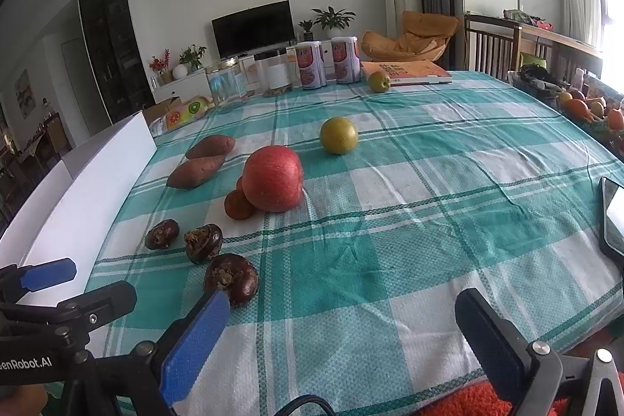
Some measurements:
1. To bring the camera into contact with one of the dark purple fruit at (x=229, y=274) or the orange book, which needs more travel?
the orange book
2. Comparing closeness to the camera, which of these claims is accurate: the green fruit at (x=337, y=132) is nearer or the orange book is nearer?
the green fruit is nearer
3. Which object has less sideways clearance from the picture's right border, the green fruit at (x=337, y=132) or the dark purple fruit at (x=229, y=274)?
the green fruit
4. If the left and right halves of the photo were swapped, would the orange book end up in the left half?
yes
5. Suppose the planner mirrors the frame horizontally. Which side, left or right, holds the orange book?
left
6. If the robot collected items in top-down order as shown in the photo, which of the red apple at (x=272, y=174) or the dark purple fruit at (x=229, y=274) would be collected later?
the dark purple fruit
